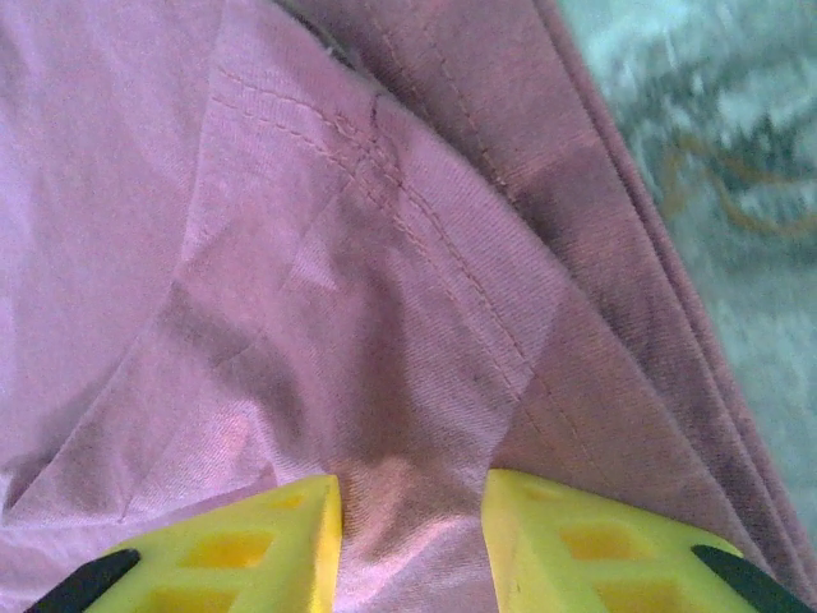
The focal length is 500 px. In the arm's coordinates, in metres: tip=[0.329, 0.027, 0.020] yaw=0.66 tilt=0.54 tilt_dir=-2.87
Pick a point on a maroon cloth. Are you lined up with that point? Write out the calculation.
Maroon cloth: at (276, 277)
Going straight down, the gripper lands at: (415, 495)
Offset right in the image ~ -0.033 m
Offset up in the image ~ 0.038 m
Image right, in the arm's axes = (cos(yaw), sin(yaw)) = (cos(0.66), sin(0.66)) = (0.790, 0.613)
Image up, in the arm's axes = (-sin(yaw), cos(yaw)) = (-0.613, 0.790)
Move = offset right * image right + offset up * image up = -0.033 * (0.790, 0.613) + 0.038 * (-0.613, 0.790) = (-0.049, 0.010) m
New position = tip + move = (0.329, 0.027) + (-0.049, 0.010) = (0.280, 0.037) m
Length of the move = sqrt((-0.049)**2 + 0.010**2) = 0.050 m
Lined up (within 0.02 m)? 0.050 >= 0.02, so no
